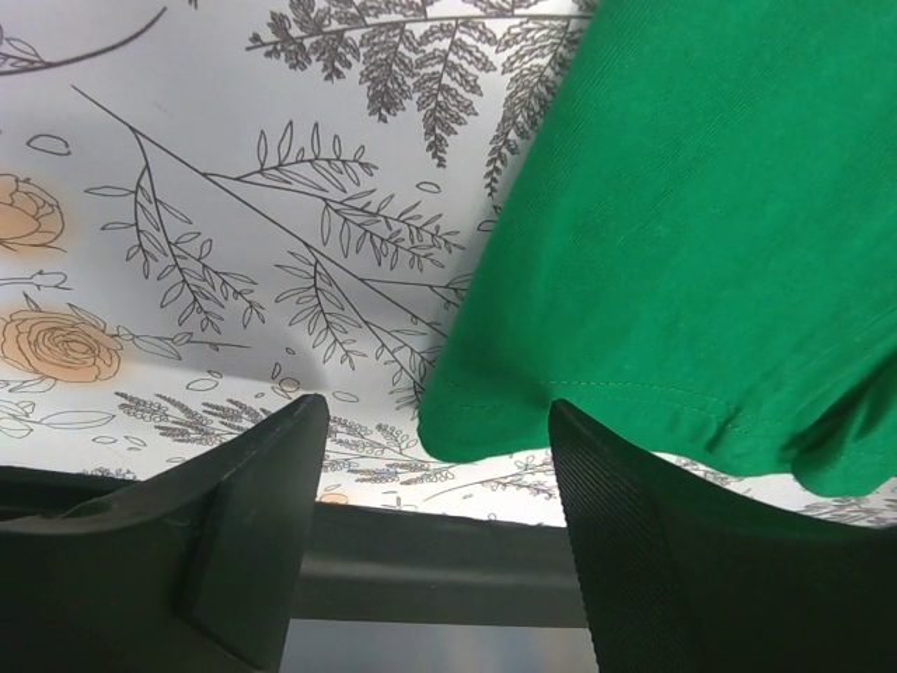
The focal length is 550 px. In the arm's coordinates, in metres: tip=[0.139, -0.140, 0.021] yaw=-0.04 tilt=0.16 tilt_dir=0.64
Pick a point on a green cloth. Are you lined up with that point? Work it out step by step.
Green cloth: pixel (687, 276)
Where the gripper would land: (429, 389)
Error right in the image ≈ 0.065 m
Error up in the image ≈ 0.034 m
Image right, in the arm's axes = (cos(yaw), sin(yaw)) = (cos(-0.04), sin(-0.04)) = (0.999, -0.040)
Image up, in the arm's axes = (-sin(yaw), cos(yaw)) = (0.040, 0.999)
Move = error right · image right + error up · image up = 0.065 · (0.999, -0.040) + 0.034 · (0.040, 0.999) = (0.066, 0.031) m
New position = tip + move = (0.139, -0.140) + (0.066, 0.031) = (0.205, -0.109) m
Length of the move = √(0.066² + 0.031²) = 0.073 m
Lined up (within 0.02 m)? 0.073 ≥ 0.02, so no
